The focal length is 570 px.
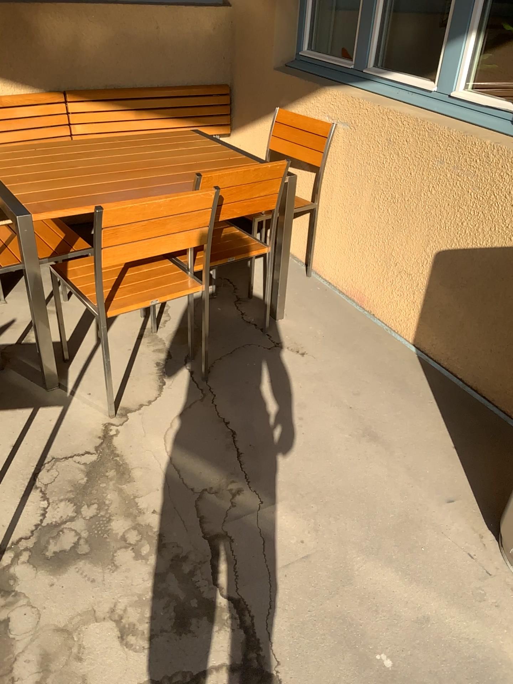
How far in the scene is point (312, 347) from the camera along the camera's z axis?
2730mm

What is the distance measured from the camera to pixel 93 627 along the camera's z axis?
150cm

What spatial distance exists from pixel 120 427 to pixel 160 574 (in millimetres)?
671

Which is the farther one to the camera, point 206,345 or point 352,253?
point 352,253

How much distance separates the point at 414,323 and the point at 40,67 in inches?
99.1

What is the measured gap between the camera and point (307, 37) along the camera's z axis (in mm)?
3246

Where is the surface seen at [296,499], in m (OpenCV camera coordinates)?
(0.13, 0.54, 1.92)

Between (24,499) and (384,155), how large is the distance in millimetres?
2099

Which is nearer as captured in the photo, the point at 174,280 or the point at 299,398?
the point at 174,280

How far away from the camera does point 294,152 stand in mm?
3166

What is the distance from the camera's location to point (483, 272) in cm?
229

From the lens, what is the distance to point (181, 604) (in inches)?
61.8

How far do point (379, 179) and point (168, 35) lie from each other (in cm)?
178

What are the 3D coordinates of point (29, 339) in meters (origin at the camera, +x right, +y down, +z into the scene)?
(-1.04, 0.00, 2.61)

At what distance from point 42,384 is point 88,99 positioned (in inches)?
76.1

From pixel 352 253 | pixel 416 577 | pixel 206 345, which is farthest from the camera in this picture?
pixel 352 253

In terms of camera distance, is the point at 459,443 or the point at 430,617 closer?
the point at 430,617

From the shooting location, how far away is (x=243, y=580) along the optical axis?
1.65 metres

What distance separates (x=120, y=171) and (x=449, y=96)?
144 centimetres

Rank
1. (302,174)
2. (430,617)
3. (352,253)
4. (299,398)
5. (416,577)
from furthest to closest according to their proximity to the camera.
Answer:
(302,174)
(352,253)
(299,398)
(416,577)
(430,617)

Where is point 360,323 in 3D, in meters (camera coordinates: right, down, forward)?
(0.53, -0.09, 2.94)

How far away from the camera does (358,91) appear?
9.14 ft

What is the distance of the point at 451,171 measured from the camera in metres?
2.33
